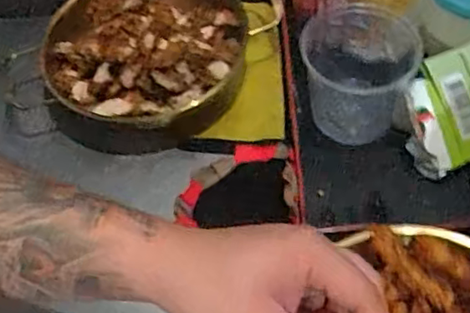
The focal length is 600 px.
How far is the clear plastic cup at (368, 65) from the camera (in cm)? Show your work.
Edge pixels: (358, 2), (358, 145)
Real size ≈ 15.1 cm
Apparent size = 145 - 2 = 143 px
Distance from the camera = focal length · real size / apparent size = 600 · 15.1 / 143 = 63.4 cm
